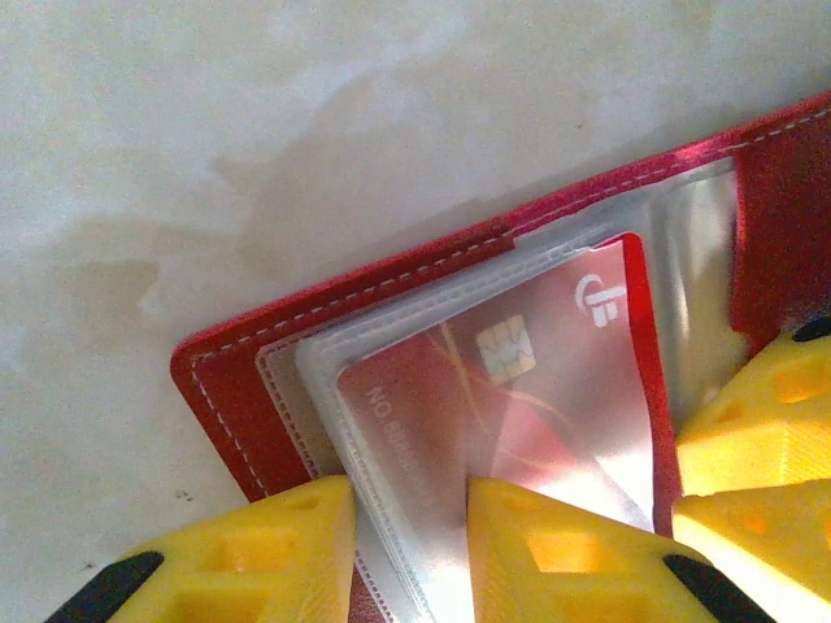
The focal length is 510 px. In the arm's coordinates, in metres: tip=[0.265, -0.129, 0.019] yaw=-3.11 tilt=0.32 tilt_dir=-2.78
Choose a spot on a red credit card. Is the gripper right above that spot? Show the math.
Red credit card: pixel (520, 390)
Where the gripper would land: (411, 502)
Gap right in the picture ≈ 0.018 m
Gap up in the picture ≈ 0.022 m
Picture right, in the arm's axes = (cos(yaw), sin(yaw)) = (cos(-3.11), sin(-3.11)) = (-1.000, -0.032)
Picture up, in the arm's axes = (-sin(yaw), cos(yaw)) = (0.032, -1.000)
Move = gap right · picture right + gap up · picture up = 0.018 · (-1.000, -0.032) + 0.022 · (0.032, -1.000) = (-0.017, -0.023) m
New position = tip + move = (0.265, -0.129) + (-0.017, -0.023) = (0.248, -0.152) m
Length of the move = √((-0.017)² + (-0.023)²) = 0.029 m
Lined up (within 0.02 m)? 0.029 ≥ 0.02, so no
